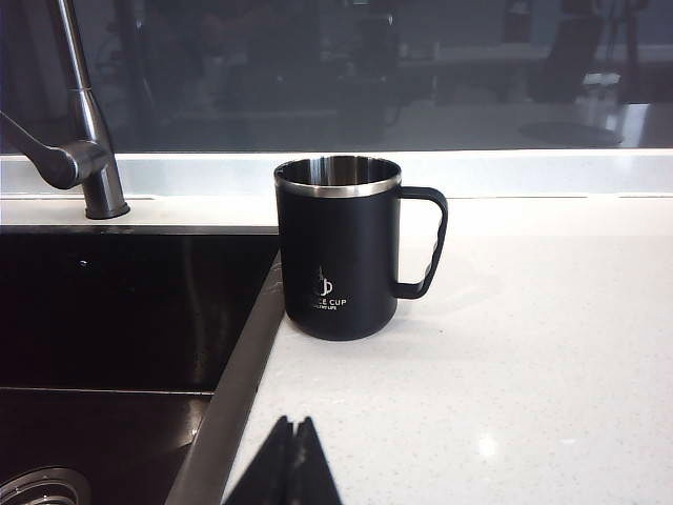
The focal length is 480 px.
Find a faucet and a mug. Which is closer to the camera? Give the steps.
Faucet: at (85, 162), depth ≈ 50.3 cm
Mug: at (338, 202), depth ≈ 28.1 cm
Depths: 28.1 < 50.3
Answer: mug
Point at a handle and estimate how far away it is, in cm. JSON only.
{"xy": [412, 291], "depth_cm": 33.0}
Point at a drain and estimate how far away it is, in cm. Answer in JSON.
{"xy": [45, 486], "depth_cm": 44.7}
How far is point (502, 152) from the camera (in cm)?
58.9
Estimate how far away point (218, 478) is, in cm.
22.0
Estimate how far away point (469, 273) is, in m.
0.41
